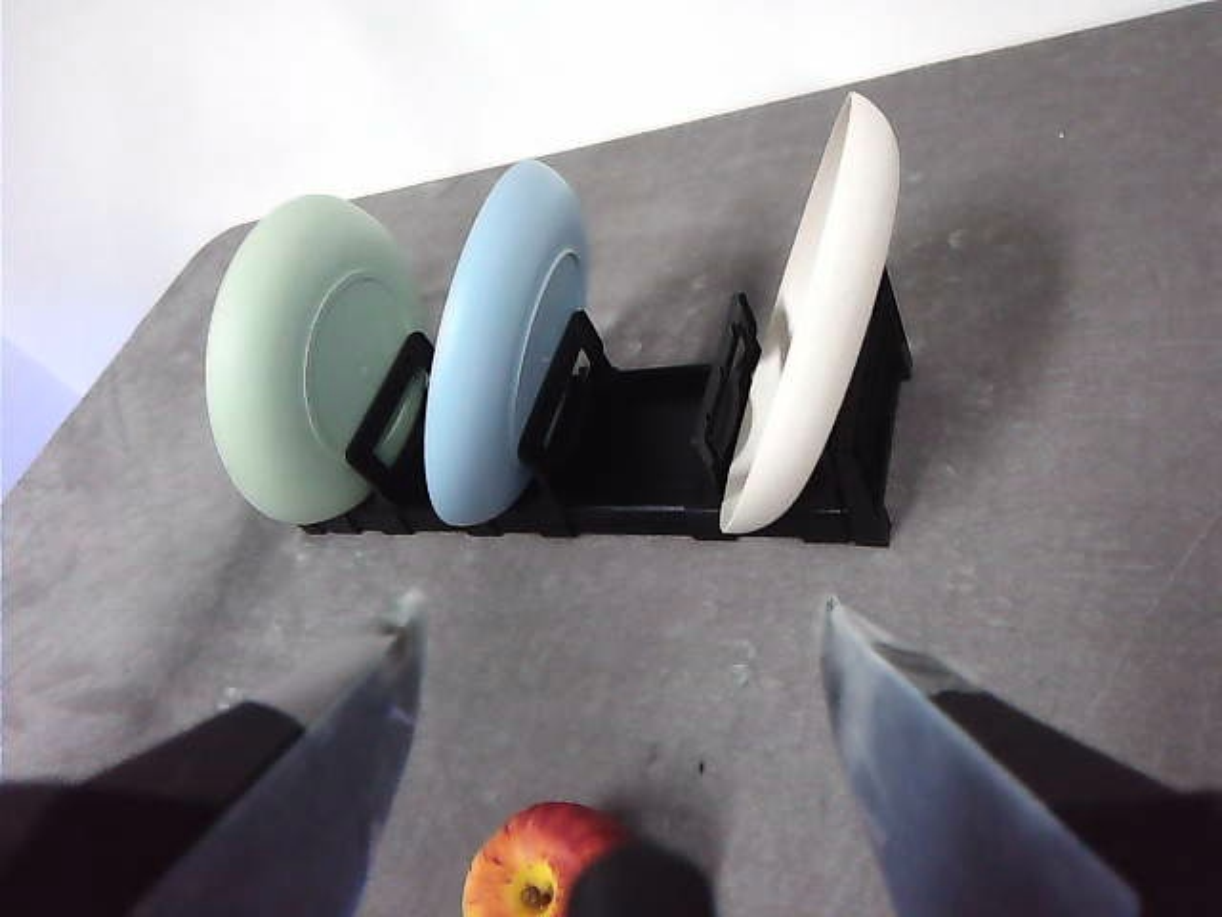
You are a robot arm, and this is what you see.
how big is the plate at pixel <316, 310> lengthwise
Report lengths in inches. No need to be exact. Digits only.
Answer:
7
How far away does the apple sit from the point where this was shot (inches)? No need to be exact. Digits only.
Answer:
13
